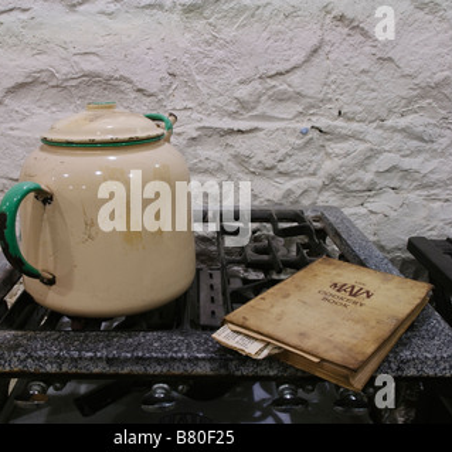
1. I'm about to grab the cream enamel kettle at x=102, y=216. How wide is it?
A: 4.0 inches
B: 8.5 inches
C: 37.2 inches
D: 17.8 inches
B
2. What would a ruler say the kettle lid at x=104, y=128 is, lengthwise?
A: 8.3 inches
B: 5.3 inches
C: 3.4 inches
B
3. Tell me the distance between the kettle lid at x=104, y=128 and the old book cover at x=329, y=320.
A: 11.9 inches
B: 22.9 inches
C: 6.1 inches
D: 3.2 inches
A
4. Can you tell how far the cream enamel kettle at x=102, y=216 is from the camera?
A: 23.7 inches
B: 13.0 inches
A
5. The old book cover at x=329, y=320: how wide?
A: 10.1 inches
B: 7.1 inches
C: 14.3 inches
D: 5.0 inches
D
6. How far does the old book cover at x=329, y=320 extend at its longest?
A: 13.4 inches
B: 8.3 inches
B
